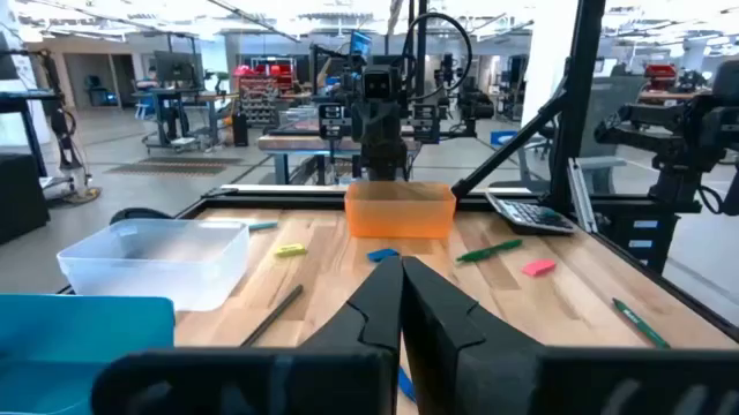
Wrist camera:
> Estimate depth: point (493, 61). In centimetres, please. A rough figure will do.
447cm
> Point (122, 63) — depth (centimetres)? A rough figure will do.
484cm
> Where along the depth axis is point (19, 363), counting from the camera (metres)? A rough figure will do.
0.35m
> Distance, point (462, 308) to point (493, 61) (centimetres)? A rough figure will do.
497cm
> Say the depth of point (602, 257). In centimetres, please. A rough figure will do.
57cm
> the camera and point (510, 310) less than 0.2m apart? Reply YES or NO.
NO
